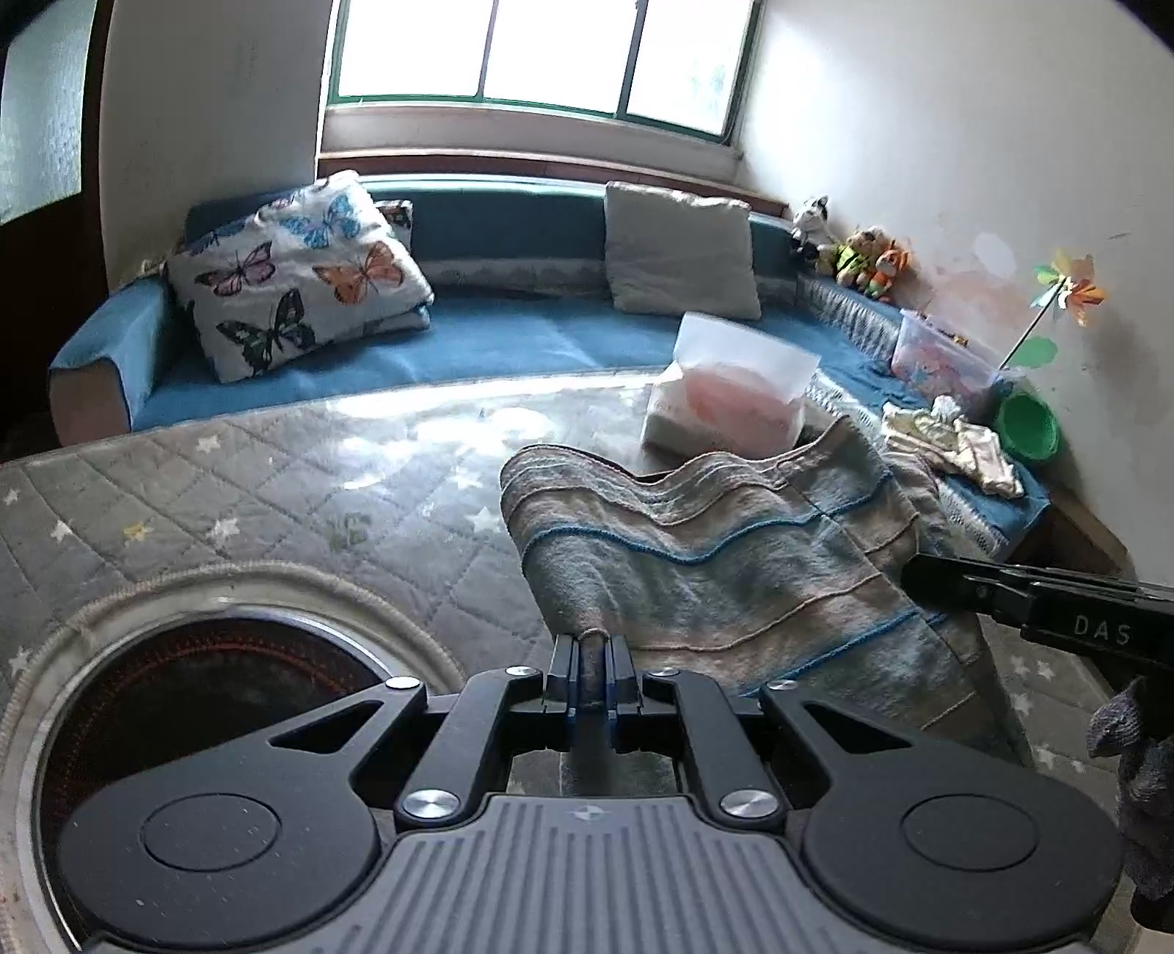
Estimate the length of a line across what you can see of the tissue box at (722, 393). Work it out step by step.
Real size ≈ 12.6 cm
Opposite edges: (662, 373), (804, 422)
Size in pixels = √((804 − 662)² + (422 − 373)²) = 150 px
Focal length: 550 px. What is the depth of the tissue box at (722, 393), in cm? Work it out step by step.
Distance = focal length × real size / size in pixels = 550 × 12.6 / 150 = 46.2 cm
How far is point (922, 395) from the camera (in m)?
1.559
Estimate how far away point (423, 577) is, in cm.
30.7
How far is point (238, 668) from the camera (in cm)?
23.5
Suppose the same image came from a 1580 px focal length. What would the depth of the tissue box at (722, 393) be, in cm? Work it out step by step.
Distance = focal length × real size / size in pixels = 1580 × 12.6 / 150 = 132.7 cm
